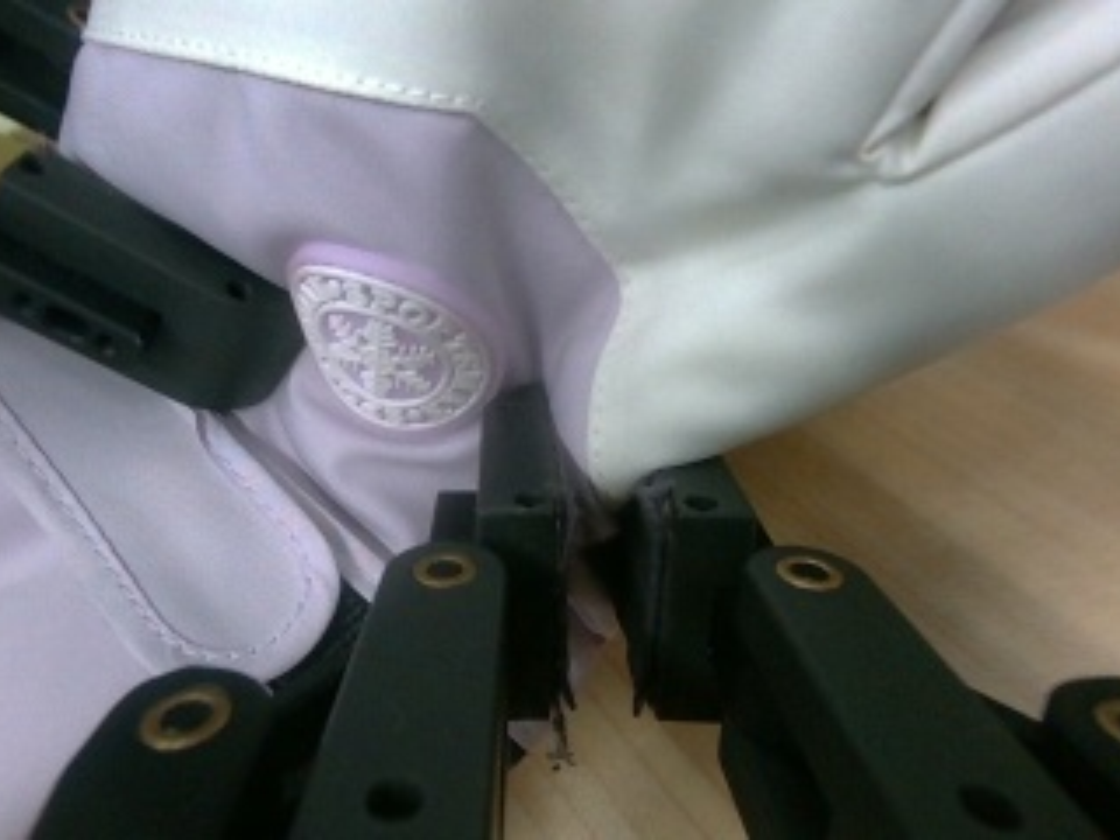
Moving the glove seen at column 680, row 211 horizontally to reach the round embossed badge: right or left?
A) right B) left
B)
Assuming the glove stays put, should the round embossed badge be carried down or up in the picture to reach it?
A) up B) down
A)
Is the round embossed badge narrow enough for the fingers, given they open to 40 mm?
A) No B) Yes
B)
